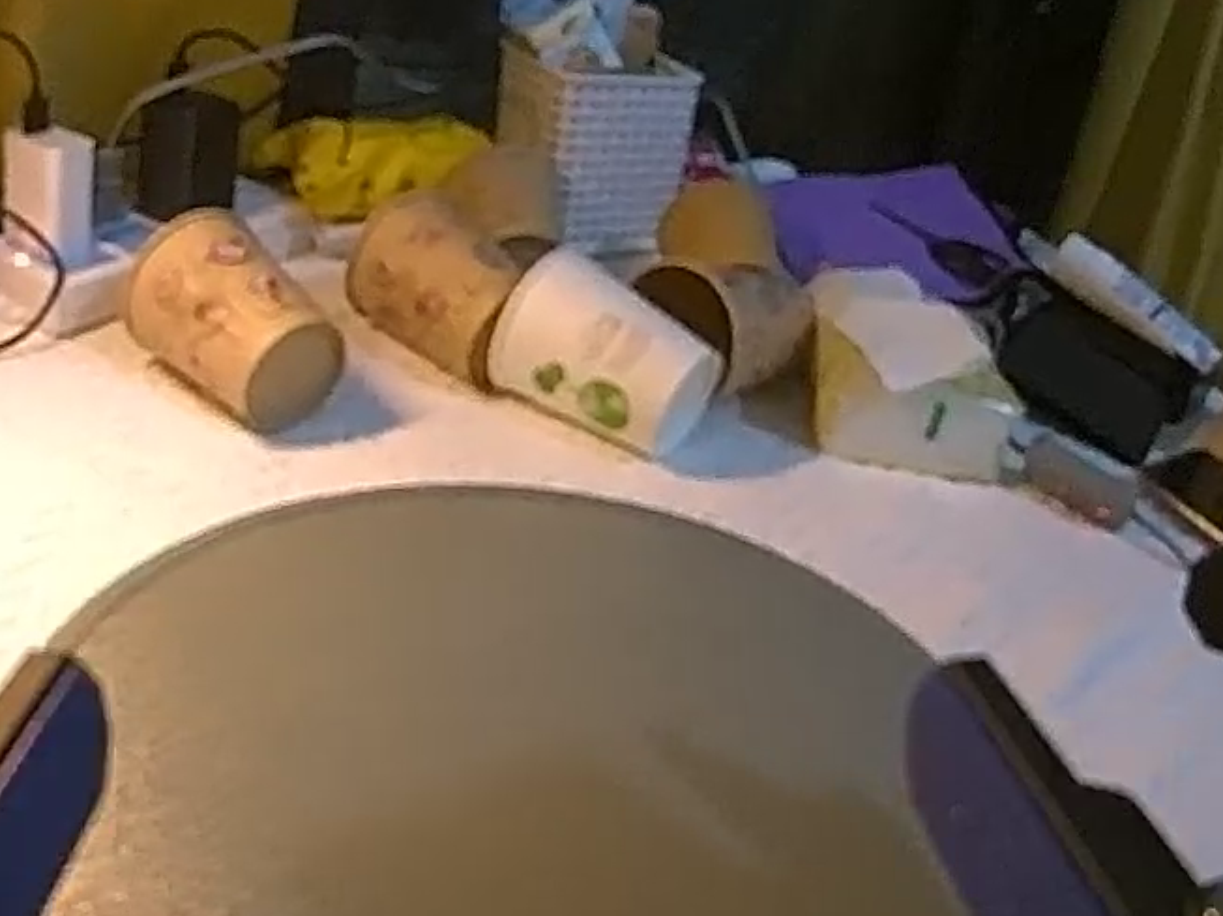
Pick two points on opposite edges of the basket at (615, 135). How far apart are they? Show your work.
Physical span ≈ 11.6 cm
Opposite edges: (499, 138), (685, 160)
Span in the image = sqrt((685 - 499)^2 + (160 - 138)^2) = 187 px
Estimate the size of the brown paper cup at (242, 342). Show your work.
Physical span ≈ 10.1 cm
Opposite edges: (153, 241), (306, 414)
Span in the image = sqrt((306 - 153)^2 + (414 - 241)^2) = 231 px
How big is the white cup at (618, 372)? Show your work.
Physical span ≈ 9.6 cm
Opposite edges: (506, 302), (695, 420)
Span in the image = sqrt((695 - 506)^2 + (420 - 302)^2) = 223 px
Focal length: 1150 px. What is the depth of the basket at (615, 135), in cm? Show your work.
Distance = focal length * physical span / span in the image = 1150 * 11.6 / 187 = 71.3 cm
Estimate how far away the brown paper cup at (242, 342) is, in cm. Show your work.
Distance = focal length * physical span / span in the image = 1150 * 10.1 / 231 = 50.3 cm
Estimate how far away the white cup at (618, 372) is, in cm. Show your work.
Distance = focal length * physical span / span in the image = 1150 * 9.6 / 223 = 49.5 cm
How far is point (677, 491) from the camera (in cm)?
47.6
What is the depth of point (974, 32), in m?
1.16
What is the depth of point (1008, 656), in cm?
40.0
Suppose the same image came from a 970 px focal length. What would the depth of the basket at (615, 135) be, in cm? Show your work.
Distance = focal length * physical span / span in the image = 970 * 11.6 / 187 = 60.2 cm
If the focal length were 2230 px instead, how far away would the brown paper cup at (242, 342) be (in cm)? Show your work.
Distance = focal length * physical span / span in the image = 2230 * 10.1 / 231 = 97.5 cm
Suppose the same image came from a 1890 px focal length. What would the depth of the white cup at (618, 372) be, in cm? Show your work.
Distance = focal length * physical span / span in the image = 1890 * 9.6 / 223 = 81.4 cm
